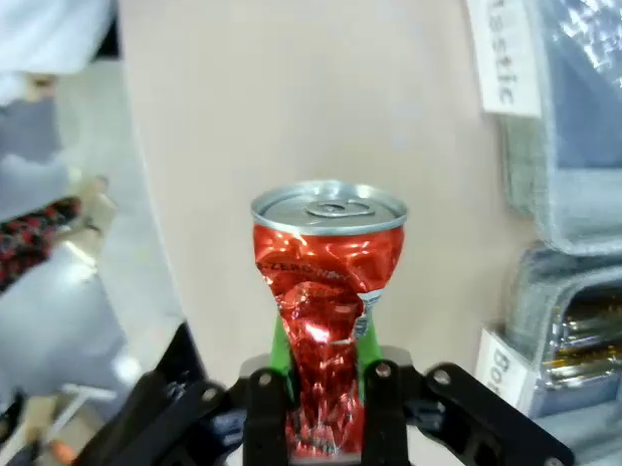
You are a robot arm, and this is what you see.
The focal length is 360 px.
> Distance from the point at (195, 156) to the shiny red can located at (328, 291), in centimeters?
~24.7 centimeters
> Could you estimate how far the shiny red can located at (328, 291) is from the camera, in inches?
~4.2 inches
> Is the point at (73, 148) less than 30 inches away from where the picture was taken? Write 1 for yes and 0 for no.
0
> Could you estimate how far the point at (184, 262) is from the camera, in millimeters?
~350 millimeters
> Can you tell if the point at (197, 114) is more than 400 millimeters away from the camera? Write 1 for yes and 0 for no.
0
